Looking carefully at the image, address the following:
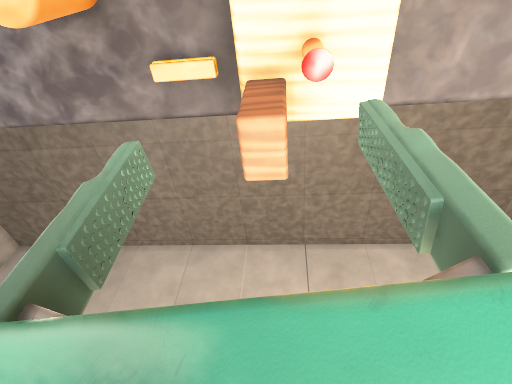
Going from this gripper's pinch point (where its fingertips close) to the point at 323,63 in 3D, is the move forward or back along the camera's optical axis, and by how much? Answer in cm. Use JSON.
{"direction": "forward", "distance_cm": 10.8}

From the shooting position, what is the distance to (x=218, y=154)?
1448 millimetres

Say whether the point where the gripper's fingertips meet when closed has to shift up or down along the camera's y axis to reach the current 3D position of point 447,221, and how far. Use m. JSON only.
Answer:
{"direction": "down", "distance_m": 0.032}

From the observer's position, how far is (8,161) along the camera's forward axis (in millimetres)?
1570

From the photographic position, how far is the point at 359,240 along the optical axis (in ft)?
5.79

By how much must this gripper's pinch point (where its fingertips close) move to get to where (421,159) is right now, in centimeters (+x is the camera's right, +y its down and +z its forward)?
(5.4, 1.4, -5.5)

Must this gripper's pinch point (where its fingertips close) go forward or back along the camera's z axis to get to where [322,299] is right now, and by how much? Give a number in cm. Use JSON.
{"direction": "back", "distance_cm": 9.7}

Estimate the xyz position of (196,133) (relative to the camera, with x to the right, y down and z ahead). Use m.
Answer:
(-0.280, -0.276, 1.383)

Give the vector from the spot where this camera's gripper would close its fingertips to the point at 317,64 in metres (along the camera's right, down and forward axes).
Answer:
(0.057, -0.086, 0.109)

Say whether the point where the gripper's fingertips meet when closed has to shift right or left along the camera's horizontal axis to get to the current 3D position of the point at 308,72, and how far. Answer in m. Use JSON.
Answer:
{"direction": "right", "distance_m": 0.050}

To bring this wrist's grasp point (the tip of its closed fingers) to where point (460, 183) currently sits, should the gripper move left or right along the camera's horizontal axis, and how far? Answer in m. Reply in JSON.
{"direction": "right", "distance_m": 0.058}

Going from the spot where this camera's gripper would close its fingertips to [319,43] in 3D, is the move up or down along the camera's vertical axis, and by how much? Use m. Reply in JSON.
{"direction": "up", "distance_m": 0.115}

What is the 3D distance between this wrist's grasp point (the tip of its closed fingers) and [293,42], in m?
0.20

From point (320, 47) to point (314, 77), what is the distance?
0.03 metres

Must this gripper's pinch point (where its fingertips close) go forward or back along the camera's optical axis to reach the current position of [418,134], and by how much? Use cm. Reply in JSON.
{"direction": "back", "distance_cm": 4.4}

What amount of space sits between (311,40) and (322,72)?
0.166 ft

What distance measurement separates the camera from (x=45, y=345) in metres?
0.05

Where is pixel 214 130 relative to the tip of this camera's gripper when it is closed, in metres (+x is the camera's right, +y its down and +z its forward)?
(-0.190, -0.262, 1.222)

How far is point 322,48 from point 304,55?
0.02 m

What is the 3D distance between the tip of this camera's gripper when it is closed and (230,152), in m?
1.31
